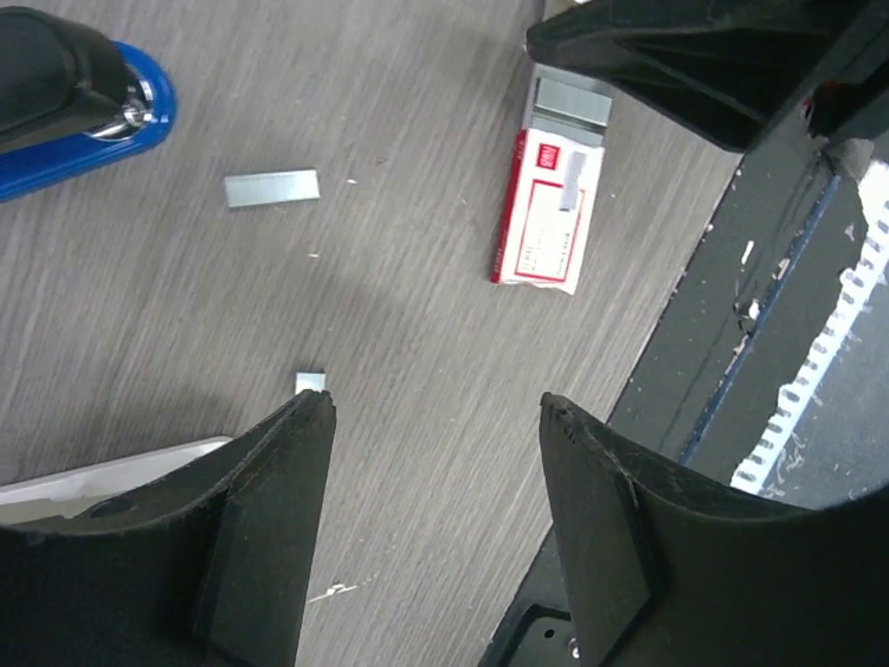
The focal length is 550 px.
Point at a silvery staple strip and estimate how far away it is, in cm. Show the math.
Location: (272, 188)
Opposite edges: (225, 192), (317, 184)
Size in the image = √((317 − 225)² + (192 − 184)²) = 92 px
Real size ≈ 3.6 cm
Distance from the camera = focal length × real size / size in the image = 550 × 3.6 / 92 = 21.5 cm
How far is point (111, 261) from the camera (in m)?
0.21
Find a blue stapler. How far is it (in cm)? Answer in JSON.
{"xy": [84, 97], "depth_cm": 14.3}
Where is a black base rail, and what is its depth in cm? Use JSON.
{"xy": [778, 278], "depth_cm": 30.2}
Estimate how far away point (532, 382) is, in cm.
27.4
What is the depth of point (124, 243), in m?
0.21
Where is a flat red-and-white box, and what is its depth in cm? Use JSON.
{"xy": [549, 209], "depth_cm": 24.1}
